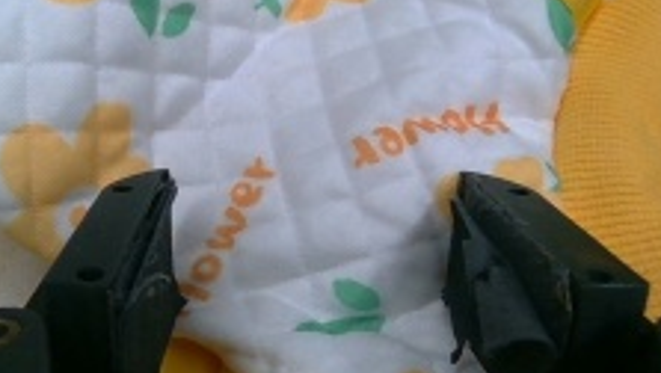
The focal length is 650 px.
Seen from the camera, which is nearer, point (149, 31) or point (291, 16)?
point (149, 31)

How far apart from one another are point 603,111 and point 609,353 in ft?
0.169

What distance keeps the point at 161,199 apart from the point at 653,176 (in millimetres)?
76

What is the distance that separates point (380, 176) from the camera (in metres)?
0.100

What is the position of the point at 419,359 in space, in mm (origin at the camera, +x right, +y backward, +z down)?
(12, -91, 24)

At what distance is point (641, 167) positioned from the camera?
105 millimetres

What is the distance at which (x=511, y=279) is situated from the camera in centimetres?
8.1

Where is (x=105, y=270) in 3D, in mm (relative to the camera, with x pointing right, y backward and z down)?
(-25, -68, 9)

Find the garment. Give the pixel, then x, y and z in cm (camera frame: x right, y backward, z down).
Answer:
(286,90), at (-0.8, -11.2, -1.7)

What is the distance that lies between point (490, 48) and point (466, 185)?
0.090ft

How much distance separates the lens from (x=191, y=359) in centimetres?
10.0

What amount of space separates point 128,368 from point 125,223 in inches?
0.74

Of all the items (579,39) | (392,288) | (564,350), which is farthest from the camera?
(579,39)

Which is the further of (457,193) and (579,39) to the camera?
(579,39)

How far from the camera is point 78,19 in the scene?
3.79 inches

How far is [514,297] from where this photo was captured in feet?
0.259

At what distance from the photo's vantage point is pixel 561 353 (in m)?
0.071

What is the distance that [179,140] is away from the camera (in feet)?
0.354
